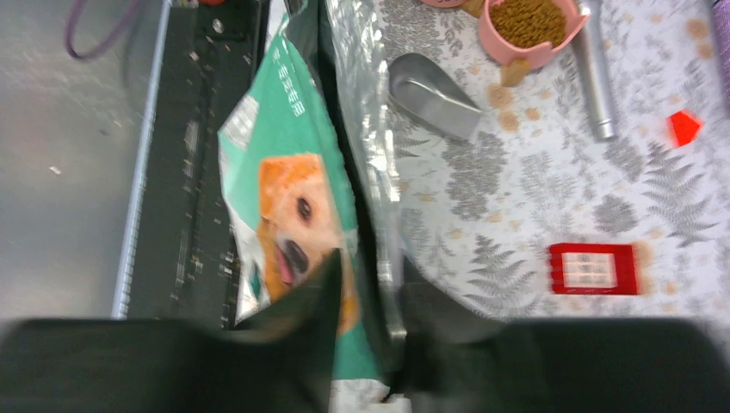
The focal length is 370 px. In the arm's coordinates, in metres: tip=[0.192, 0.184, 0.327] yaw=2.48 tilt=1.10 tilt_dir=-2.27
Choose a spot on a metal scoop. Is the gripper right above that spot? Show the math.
Metal scoop: pixel (429, 96)
Spot straight below the gripper: (351, 282)
Offset right in the image ≈ 0.108 m
Offset up in the image ≈ 0.250 m
Image right, in the arm's axes = (cos(yaw), sin(yaw)) = (cos(2.48), sin(2.48)) = (-0.789, 0.614)
Image up, in the arm's axes = (-sin(yaw), cos(yaw)) = (-0.614, -0.789)
Move = offset right × image right + offset up × image up = 0.108 × (-0.789, 0.614) + 0.250 × (-0.614, -0.789) = (-0.239, -0.131) m
Goal = tip + move = (0.192, 0.184) + (-0.239, -0.131) = (-0.047, 0.053) m
Distance to move = √((-0.239)² + (-0.131)²) = 0.273 m
Lined up (within 0.02 m)? 0.273 ≥ 0.02, so no
